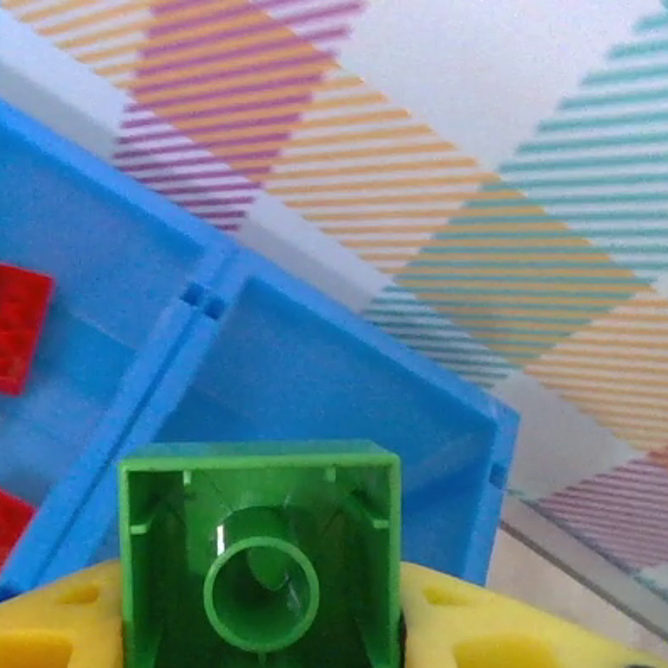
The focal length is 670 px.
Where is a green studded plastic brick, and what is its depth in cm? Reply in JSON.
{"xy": [218, 658], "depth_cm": 8.2}
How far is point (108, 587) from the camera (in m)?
0.081
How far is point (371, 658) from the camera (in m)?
0.078
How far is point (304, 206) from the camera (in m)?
0.359
